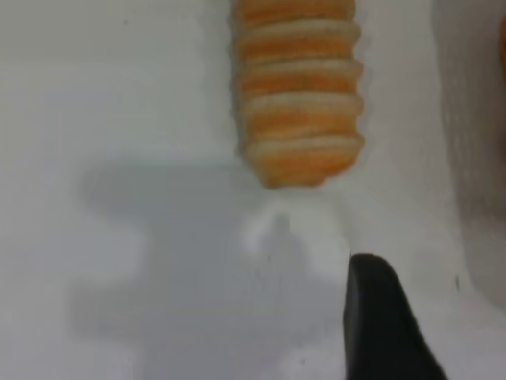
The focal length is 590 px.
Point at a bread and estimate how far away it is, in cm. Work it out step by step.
Location: (300, 105)
Opposite edges: (236, 56), (352, 53)
Size in pixels = √((352 − 236)² + (56 − 53)²) = 116 px
Physical size ≈ 5.8 cm
Depth = focal length × physical size / size in pixels = 590 × 5.8 / 116 = 29.5 cm
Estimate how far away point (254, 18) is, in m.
0.295
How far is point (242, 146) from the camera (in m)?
0.318
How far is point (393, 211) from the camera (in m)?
0.321
